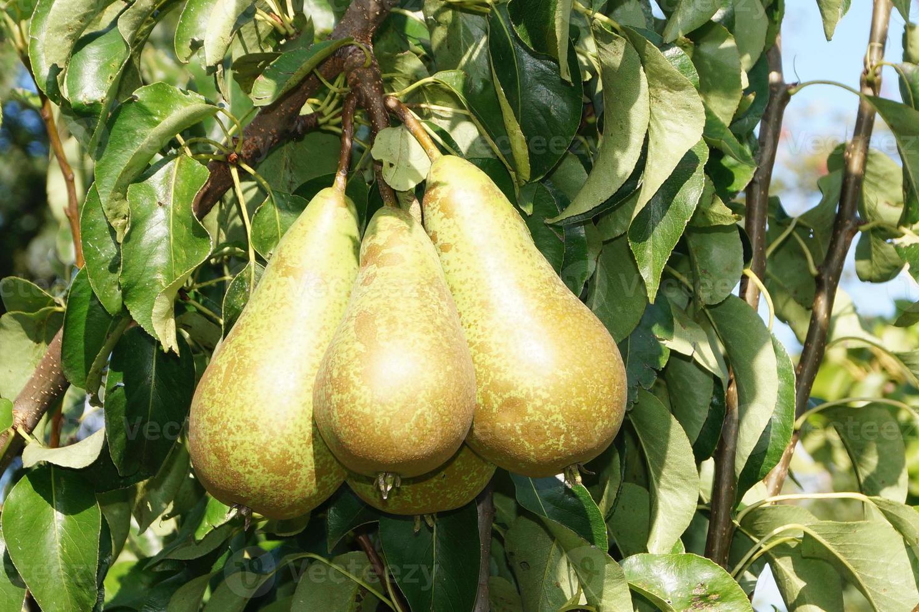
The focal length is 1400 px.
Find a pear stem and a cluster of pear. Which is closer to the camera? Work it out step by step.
Pear stem: pixel (346, 142), depth ~ 51.1 cm
Cluster of pear: pixel (405, 361), depth ~ 43.4 cm
Compare the depths: 43.4 < 51.1
Closer to the camera: cluster of pear
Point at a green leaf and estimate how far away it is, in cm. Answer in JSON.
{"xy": [615, 126], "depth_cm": 51.0}
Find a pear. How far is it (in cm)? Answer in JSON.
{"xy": [280, 372], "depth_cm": 45.6}
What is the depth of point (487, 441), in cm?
45.4
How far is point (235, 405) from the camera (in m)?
0.450
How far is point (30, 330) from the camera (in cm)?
64.6
